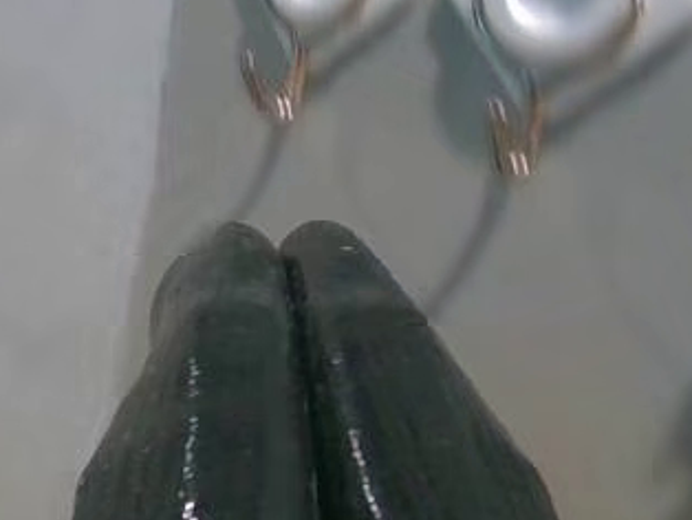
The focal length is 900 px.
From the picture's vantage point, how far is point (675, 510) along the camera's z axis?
0.563 ft

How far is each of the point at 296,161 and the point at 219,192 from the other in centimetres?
2.7

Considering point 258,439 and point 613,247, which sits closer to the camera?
point 258,439

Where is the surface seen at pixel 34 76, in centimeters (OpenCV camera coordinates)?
(-10.0, -5.9, 27.2)

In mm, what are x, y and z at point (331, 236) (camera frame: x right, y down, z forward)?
(-2, -3, 95)

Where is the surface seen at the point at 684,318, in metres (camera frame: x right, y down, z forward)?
(0.059, 0.010, 0.168)

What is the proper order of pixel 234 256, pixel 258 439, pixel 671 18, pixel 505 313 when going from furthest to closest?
pixel 505 313, pixel 671 18, pixel 234 256, pixel 258 439

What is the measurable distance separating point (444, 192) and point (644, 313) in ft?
0.15

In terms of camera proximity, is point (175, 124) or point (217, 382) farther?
point (175, 124)

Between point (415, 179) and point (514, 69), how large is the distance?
0.103ft

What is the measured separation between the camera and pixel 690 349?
168 mm

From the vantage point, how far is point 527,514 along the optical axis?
65 millimetres

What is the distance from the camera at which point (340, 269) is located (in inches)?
3.32

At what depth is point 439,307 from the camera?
0.20m

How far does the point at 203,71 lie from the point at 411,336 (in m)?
0.17

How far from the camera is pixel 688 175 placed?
0.17 m

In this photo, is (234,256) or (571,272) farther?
(571,272)

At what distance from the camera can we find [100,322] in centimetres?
26.4

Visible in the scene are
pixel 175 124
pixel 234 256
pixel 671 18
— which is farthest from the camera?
pixel 175 124

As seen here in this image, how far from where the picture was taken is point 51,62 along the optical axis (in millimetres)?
266

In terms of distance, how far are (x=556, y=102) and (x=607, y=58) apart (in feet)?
0.04

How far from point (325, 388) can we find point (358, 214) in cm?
13.8

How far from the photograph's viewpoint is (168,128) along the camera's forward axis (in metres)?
0.24
